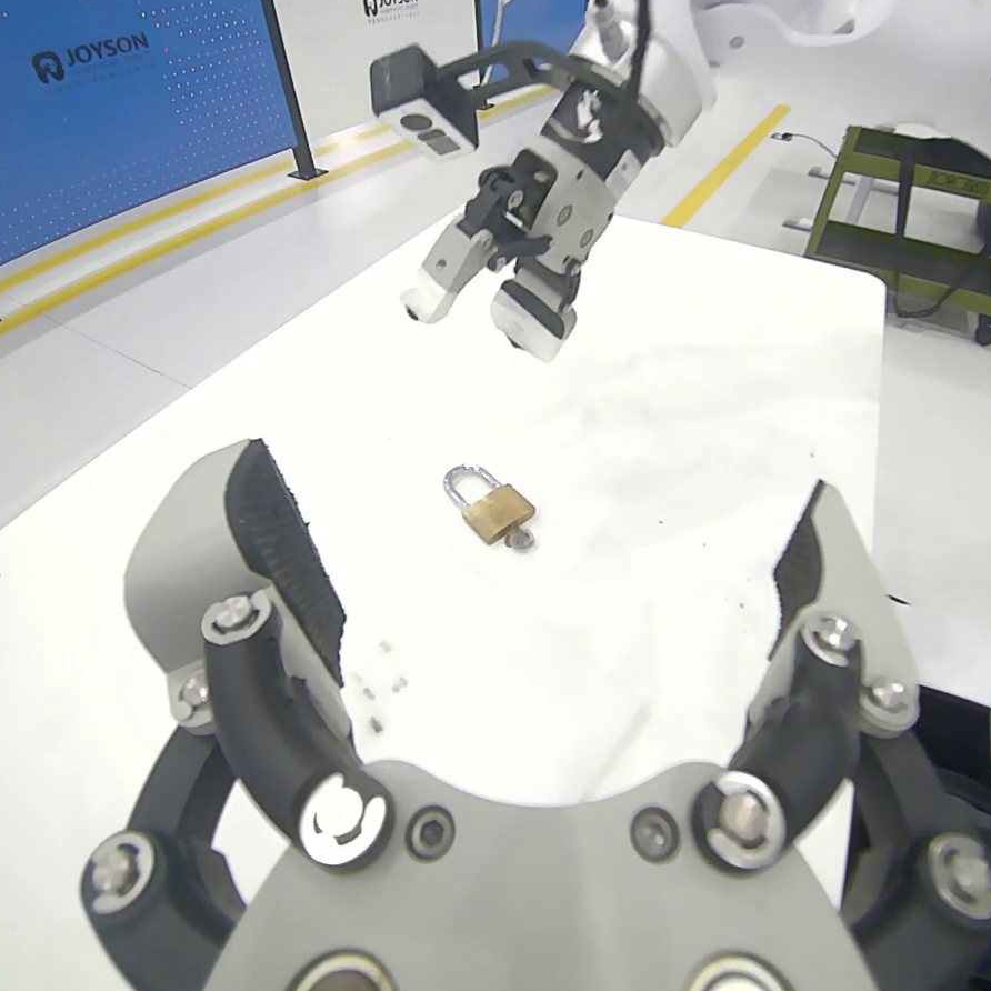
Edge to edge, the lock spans 0.043 m.
